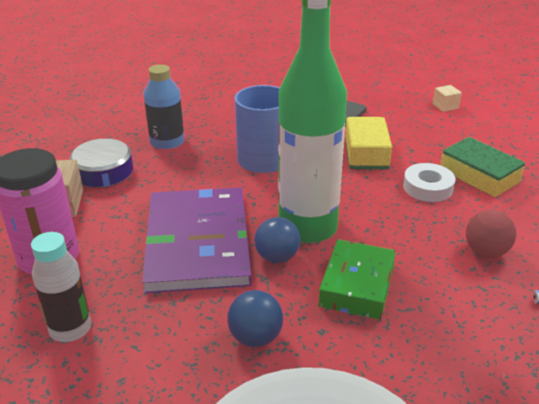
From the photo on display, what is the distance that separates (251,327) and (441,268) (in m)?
0.258

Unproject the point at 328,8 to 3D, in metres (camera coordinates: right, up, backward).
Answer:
(0.059, 0.196, -0.651)

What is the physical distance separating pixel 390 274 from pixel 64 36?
0.966 m

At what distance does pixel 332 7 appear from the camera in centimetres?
149.5

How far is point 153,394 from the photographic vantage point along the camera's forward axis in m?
0.607

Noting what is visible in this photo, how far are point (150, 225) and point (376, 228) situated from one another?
283 millimetres

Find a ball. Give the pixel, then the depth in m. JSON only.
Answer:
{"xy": [255, 318], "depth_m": 0.619}

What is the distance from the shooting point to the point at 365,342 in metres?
0.658

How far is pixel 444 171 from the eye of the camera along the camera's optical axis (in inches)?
34.88

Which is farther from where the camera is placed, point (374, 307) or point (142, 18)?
point (142, 18)

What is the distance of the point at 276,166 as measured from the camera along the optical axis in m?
0.919

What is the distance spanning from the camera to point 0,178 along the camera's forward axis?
669 mm

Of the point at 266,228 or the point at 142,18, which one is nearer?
the point at 266,228

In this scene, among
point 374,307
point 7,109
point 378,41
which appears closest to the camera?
point 374,307

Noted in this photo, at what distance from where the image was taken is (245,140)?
2.948 feet

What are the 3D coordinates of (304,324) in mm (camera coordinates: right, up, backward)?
(37, -130, -679)

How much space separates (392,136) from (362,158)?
0.115 m

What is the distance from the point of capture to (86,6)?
1515mm
